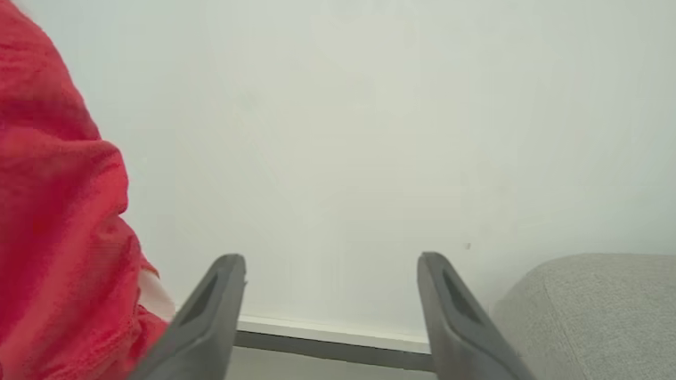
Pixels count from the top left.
**Tell me the distance from the viewpoint to the spot at (327,236). (in centimetres)**
66.5

**Along the viewing direction, how far away is the spot at (541,218)? (in centimetres)**
59.1

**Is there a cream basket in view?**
no

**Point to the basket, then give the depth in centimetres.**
not in frame

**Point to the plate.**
not visible

**Check whether the camera can see a white wall.**
yes

